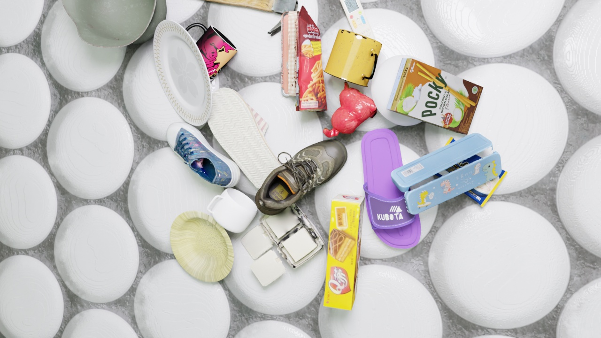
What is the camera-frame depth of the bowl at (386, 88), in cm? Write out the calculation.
Edges: (392, 57), (402, 126)
True size across the line of sight ~ 14.3 cm
Size in pixels = sqrt((402 - 392)**2 + (126 - 57)**2) = 70 px
Focal length ~ 430 px
Depth = focal length * true size / size in pixels = 430 * 14.3 / 70 = 87.8 cm
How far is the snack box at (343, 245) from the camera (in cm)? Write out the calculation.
Edges: (348, 195), (338, 309)
True size across the line of sight ~ 24.7 cm
Size in pixels = sqrt((348 - 338)**2 + (309 - 195)**2) = 114 px
Depth = focal length * true size / size in pixels = 430 * 24.7 / 114 = 93.2 cm
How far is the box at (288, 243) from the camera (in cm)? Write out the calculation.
Edges: (250, 268), (315, 228)
True size across the line of sight ~ 17.8 cm
Size in pixels = sqrt((315 - 250)**2 + (268 - 228)**2) = 76 px
Depth = focal length * true size / size in pixels = 430 * 17.8 / 76 = 100.7 cm
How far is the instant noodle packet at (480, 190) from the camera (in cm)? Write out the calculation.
Edges: (446, 143), (501, 182)
True size across the line of sight ~ 14.1 cm
Size in pixels = sqrt((501 - 446)**2 + (182 - 143)**2) = 67 px
Depth = focal length * true size / size in pixels = 430 * 14.1 / 67 = 90.5 cm
